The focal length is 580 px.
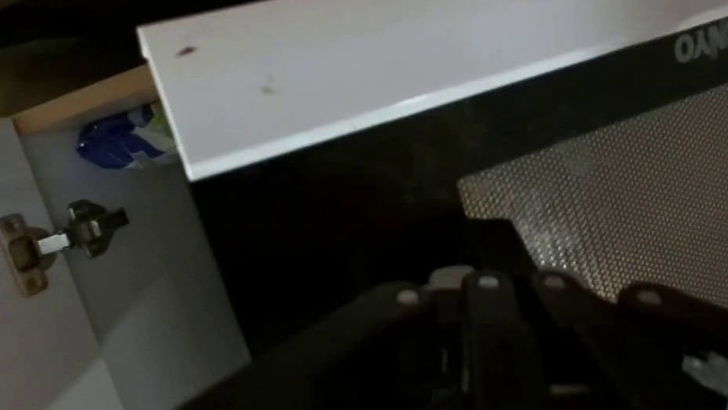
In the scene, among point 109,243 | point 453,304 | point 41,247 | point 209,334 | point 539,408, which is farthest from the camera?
point 209,334

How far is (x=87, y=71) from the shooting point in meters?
0.51

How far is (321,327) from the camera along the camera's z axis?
0.366ft

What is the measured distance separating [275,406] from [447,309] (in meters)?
0.05

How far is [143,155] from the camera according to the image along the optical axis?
52.6 cm

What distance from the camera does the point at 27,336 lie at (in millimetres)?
425

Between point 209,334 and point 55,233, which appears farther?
point 209,334

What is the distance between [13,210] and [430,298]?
16.52 inches

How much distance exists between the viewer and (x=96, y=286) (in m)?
0.49

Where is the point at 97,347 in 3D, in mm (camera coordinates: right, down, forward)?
(-217, 116, 479)

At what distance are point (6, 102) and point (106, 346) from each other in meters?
0.21

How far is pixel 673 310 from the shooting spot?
0.375 feet

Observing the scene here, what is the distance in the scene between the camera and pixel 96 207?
1.672 feet

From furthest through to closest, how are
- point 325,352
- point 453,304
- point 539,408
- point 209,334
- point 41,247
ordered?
point 209,334
point 41,247
point 453,304
point 325,352
point 539,408

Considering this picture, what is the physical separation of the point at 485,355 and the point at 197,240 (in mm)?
565

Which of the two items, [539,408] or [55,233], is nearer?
[539,408]

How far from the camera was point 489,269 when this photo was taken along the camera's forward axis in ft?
0.45

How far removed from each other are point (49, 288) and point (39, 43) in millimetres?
183

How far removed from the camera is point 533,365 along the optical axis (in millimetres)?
92

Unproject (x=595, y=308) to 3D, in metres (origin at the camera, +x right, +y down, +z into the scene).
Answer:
(0.048, 0.021, 0.117)

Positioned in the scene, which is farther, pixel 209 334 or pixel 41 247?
pixel 209 334

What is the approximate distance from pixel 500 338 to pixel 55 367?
0.44 m

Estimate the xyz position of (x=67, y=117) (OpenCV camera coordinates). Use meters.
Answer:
(-0.224, -0.066, 0.441)
